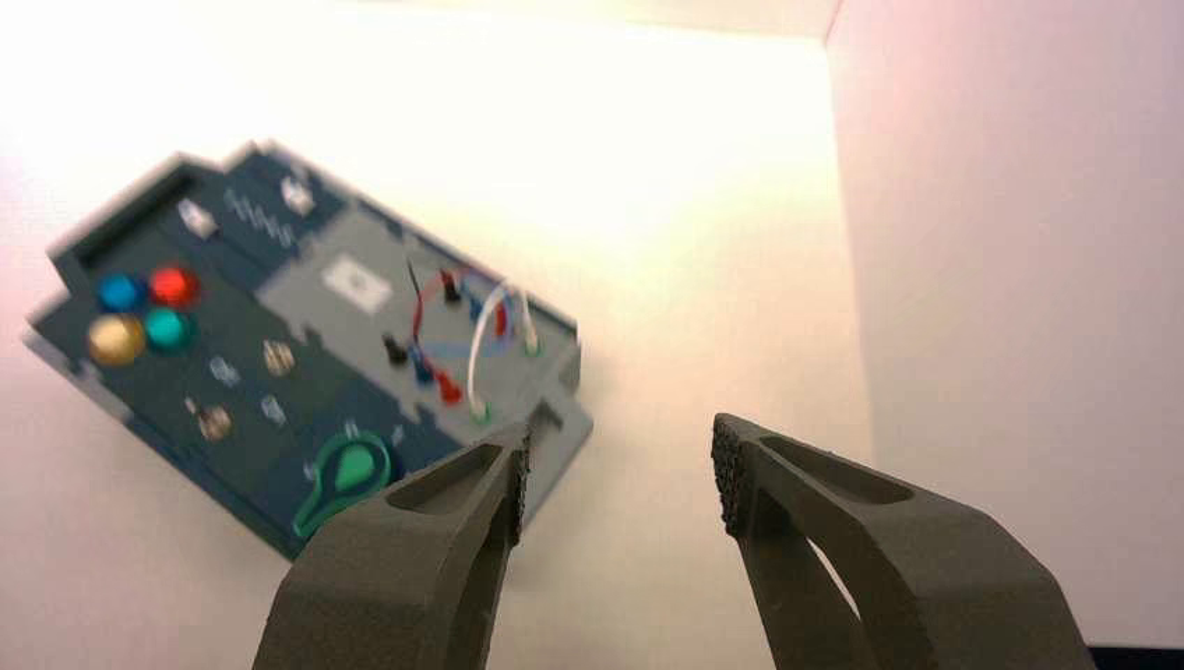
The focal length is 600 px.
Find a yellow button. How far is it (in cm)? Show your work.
Pixel: (115, 341)
Opposite edges: (116, 316), (116, 366)
Size in pixels = 366 − 316 = 50 px
Real size ≈ 3.4 cm
Depth = focal length × real size ÷ size in pixels = 600 × 3.4 ÷ 50 = 40.8 cm
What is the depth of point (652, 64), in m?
0.653
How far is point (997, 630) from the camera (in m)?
0.070
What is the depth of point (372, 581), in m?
0.070
